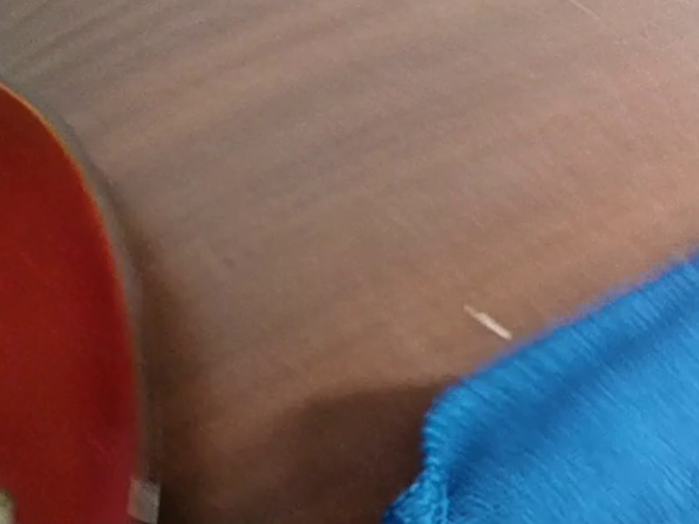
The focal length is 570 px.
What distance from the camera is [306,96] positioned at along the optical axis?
0.415 feet

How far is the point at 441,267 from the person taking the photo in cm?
11.6

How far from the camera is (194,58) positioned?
12.8 cm

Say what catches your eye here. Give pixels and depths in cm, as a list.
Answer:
- red flowered bowl (2, 407): 9.5 cm

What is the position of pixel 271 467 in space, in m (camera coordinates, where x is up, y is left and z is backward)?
(-0.039, 0.015, -0.103)

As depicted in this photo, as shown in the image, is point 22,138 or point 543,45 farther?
point 543,45

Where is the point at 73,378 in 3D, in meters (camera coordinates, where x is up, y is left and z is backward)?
(-0.020, 0.050, -0.093)

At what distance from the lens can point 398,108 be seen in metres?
0.13

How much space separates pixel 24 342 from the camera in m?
0.10

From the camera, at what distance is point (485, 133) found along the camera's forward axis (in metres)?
0.13

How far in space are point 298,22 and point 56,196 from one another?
0.233ft

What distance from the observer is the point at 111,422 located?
88mm

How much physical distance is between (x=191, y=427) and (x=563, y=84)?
0.12 m

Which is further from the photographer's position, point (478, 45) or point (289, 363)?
point (478, 45)

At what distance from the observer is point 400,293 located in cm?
11.4

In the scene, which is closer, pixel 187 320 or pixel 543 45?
pixel 187 320

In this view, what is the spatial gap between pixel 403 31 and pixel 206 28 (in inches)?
1.90

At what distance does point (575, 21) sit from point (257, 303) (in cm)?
11.2
